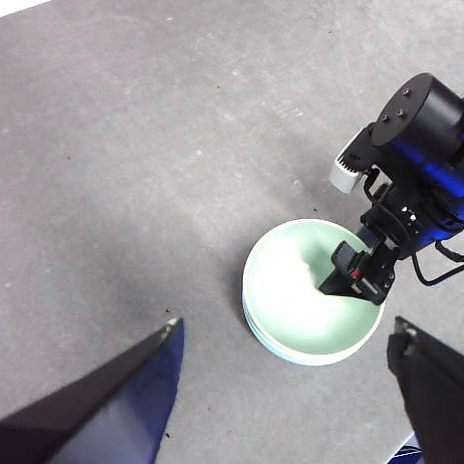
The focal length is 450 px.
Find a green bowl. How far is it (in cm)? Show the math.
Location: (307, 326)
Edges: (290, 221), (328, 364)
Apparent span = √((328 − 290)² + (364 − 221)²) = 148 px
Physical span ≈ 14.8 cm
Distance = focal length × physical span / apparent span = 450 × 14.8 / 148 = 45.0 cm
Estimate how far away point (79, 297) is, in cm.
48.2
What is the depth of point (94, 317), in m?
0.473
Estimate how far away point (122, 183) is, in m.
0.559
